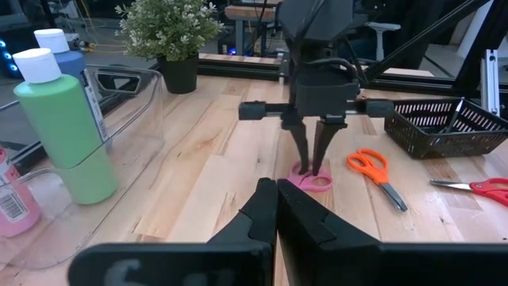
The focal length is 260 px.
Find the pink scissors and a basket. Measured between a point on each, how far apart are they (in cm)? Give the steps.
Pink scissors: pixel (298, 178), depth ≈ 34.3 cm
Basket: pixel (479, 138), depth ≈ 36.4 cm
Offset across the image ≈ 26.8 cm
Depth offset = 36.4 - 34.3 = 2.1 cm
Straight-line distance = sqrt(offset across the image^2 + depth offset^2) = sqrt(26.8^2 + 2.1^2) = 26.9 cm
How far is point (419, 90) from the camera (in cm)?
59.4
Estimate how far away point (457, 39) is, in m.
3.484
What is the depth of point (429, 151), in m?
0.372
